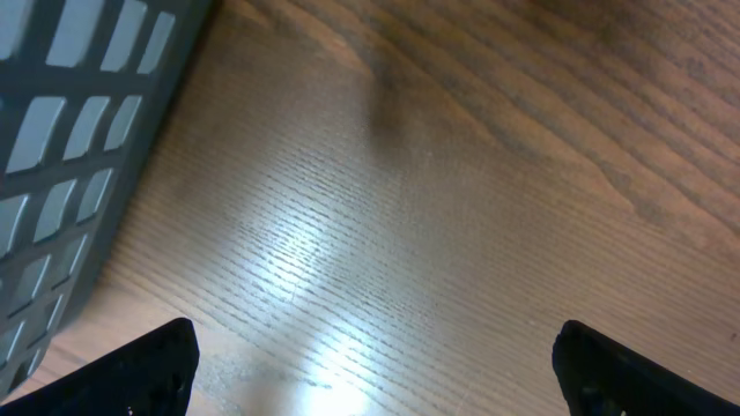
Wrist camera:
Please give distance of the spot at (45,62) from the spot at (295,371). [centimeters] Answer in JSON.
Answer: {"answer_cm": 20.6}
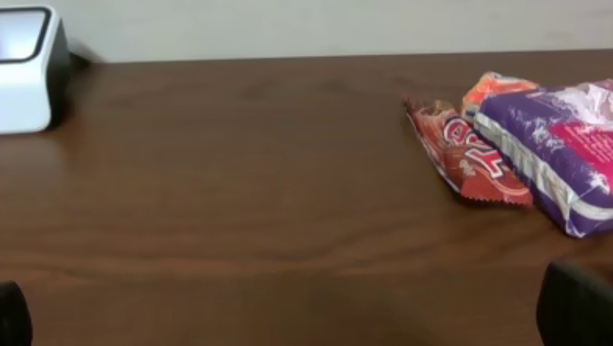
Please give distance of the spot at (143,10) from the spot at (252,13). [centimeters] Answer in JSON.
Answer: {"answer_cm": 12.6}
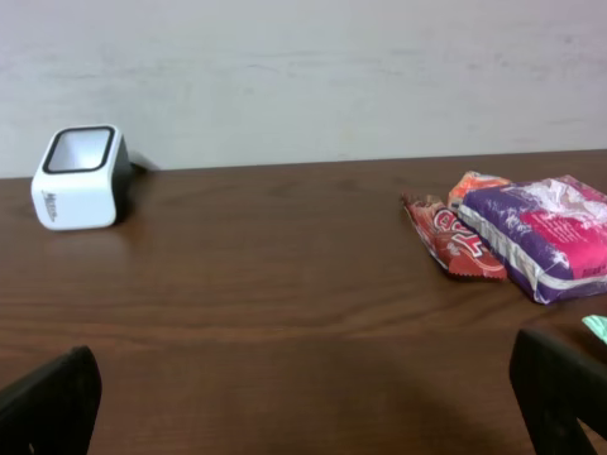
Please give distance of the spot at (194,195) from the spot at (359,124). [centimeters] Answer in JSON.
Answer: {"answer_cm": 25.7}
